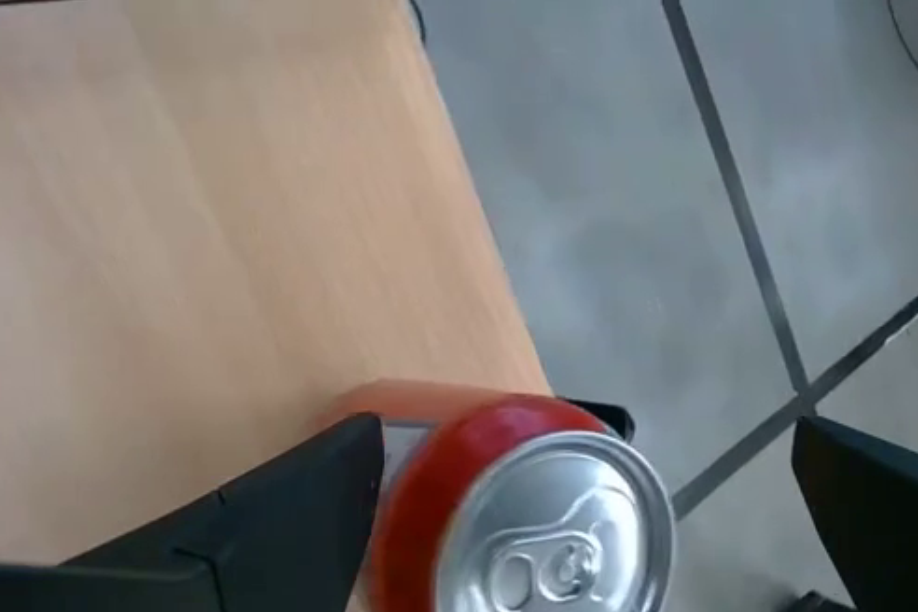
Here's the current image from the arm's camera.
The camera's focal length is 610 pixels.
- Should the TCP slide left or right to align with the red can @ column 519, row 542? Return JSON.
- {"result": "left"}
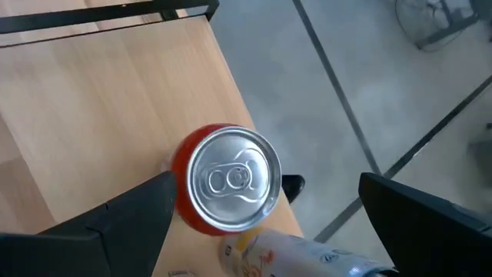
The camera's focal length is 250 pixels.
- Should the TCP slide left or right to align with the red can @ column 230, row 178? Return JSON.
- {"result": "left"}
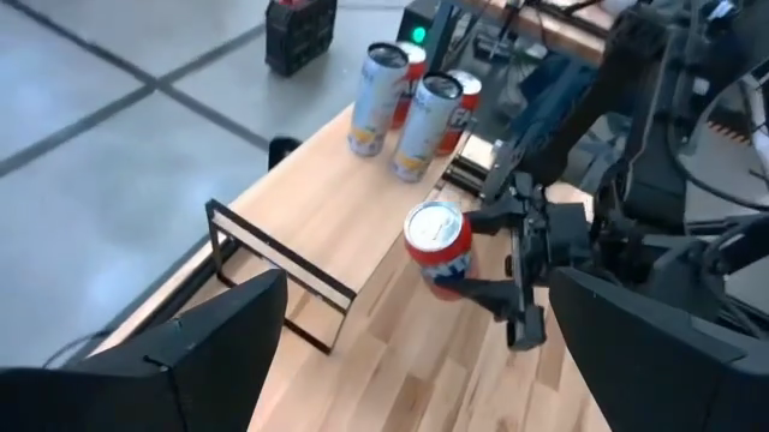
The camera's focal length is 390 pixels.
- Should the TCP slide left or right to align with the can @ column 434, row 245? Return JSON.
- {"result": "right"}
